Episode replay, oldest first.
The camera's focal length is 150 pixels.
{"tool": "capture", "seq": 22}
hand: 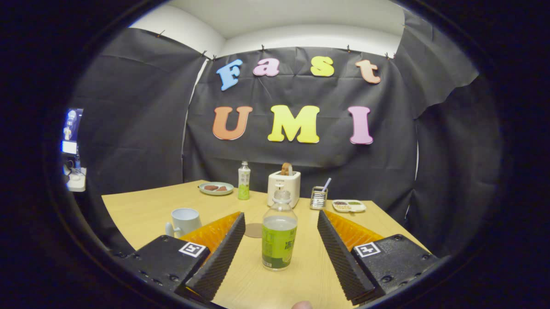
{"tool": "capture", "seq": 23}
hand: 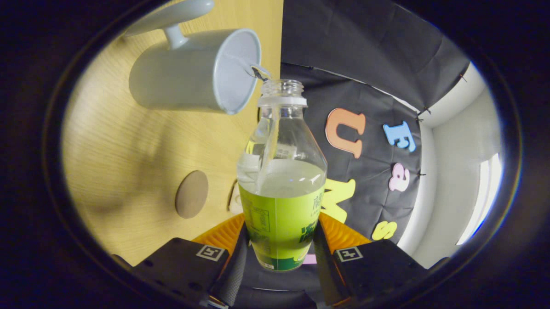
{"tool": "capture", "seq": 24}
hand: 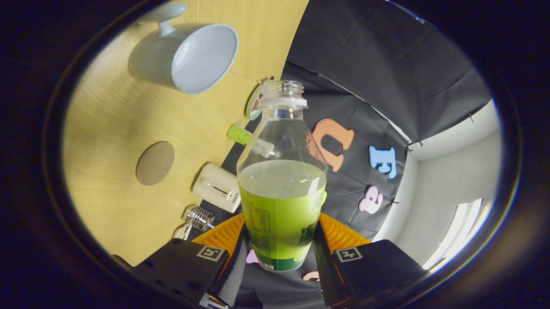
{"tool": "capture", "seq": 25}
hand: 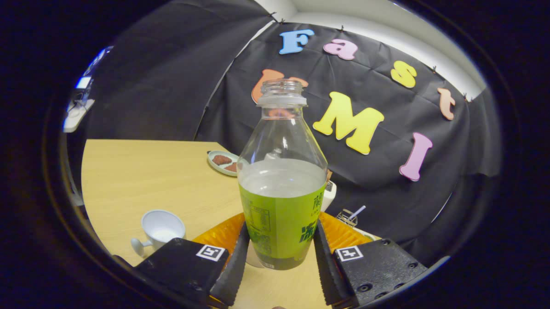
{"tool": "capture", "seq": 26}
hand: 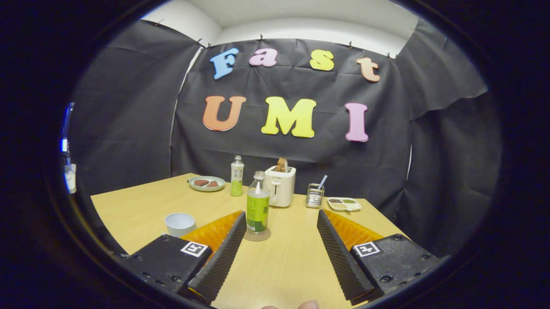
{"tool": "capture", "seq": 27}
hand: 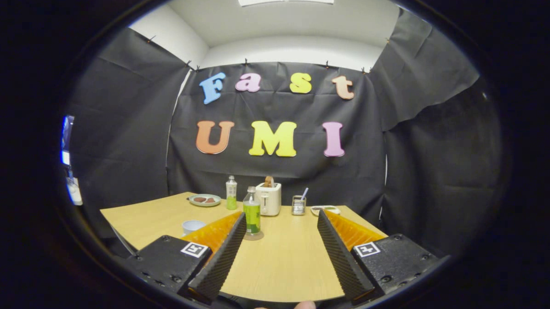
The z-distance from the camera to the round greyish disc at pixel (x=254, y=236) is 18 in.
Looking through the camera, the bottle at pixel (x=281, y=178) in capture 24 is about 3 in away.
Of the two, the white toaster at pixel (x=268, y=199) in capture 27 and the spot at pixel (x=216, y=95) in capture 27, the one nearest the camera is the white toaster at pixel (x=268, y=199) in capture 27.
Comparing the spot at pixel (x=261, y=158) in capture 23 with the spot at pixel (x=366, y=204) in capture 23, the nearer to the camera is the spot at pixel (x=261, y=158) in capture 23.
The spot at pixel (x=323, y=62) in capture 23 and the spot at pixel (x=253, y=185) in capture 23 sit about 43 in from each other.
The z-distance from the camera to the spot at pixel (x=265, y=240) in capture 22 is 8 in.
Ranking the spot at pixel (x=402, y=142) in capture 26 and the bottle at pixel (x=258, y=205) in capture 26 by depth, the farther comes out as the spot at pixel (x=402, y=142) in capture 26.
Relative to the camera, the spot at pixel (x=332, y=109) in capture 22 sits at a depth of 34 in.
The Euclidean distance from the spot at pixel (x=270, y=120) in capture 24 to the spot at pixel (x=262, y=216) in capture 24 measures 3 in.
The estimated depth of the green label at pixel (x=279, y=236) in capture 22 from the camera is 8 in.
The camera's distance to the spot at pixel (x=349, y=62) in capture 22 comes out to 33 in.
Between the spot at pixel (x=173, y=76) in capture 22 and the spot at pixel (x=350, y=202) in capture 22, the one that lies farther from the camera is the spot at pixel (x=173, y=76) in capture 22.
